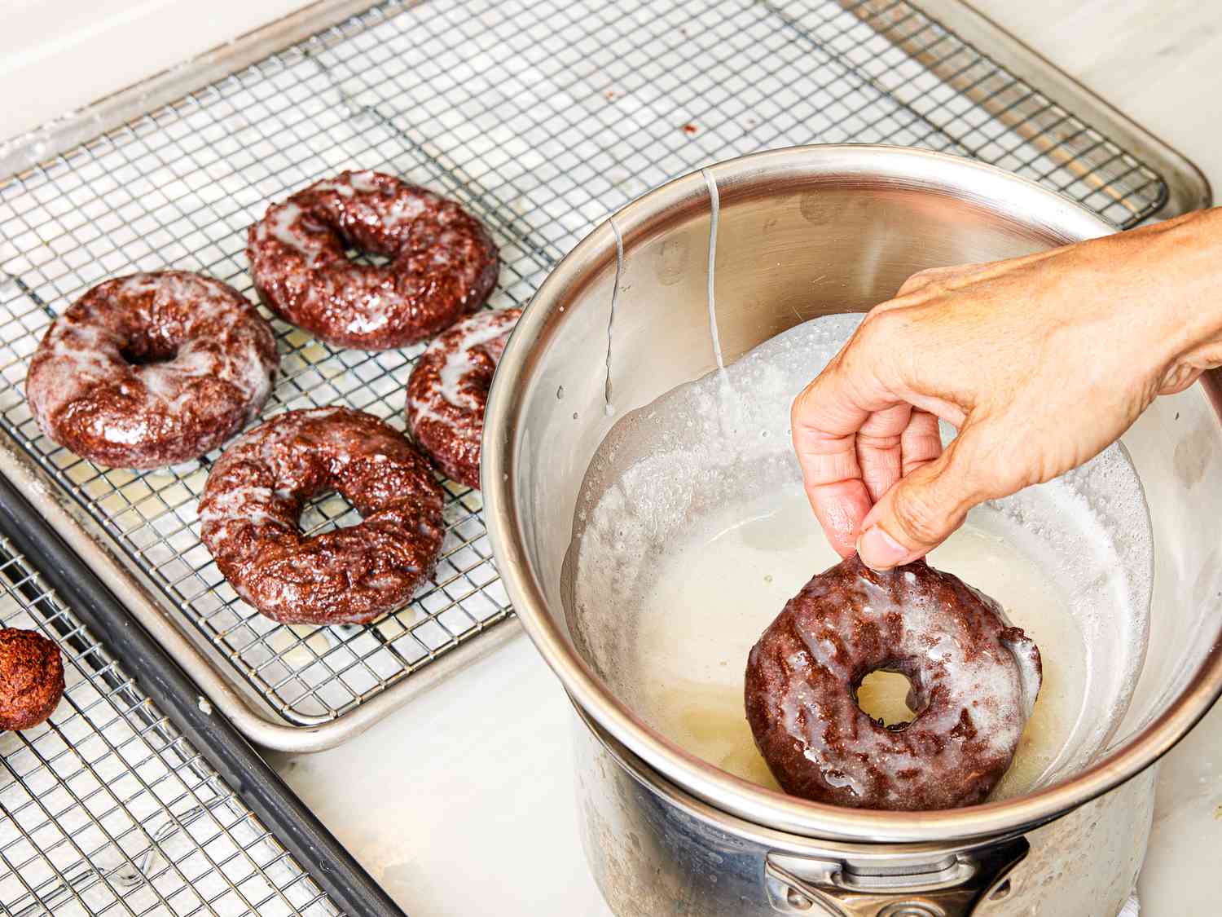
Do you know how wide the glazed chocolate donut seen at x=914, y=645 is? 3.3 inches
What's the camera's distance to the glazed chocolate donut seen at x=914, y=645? 21.8 inches
